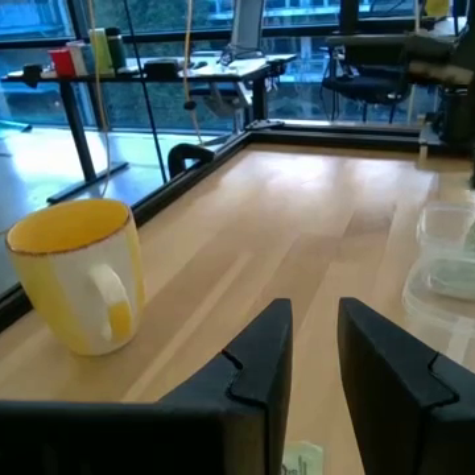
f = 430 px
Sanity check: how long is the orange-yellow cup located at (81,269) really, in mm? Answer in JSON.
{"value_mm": 118}
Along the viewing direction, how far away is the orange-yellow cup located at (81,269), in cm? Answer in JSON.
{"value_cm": 27.7}
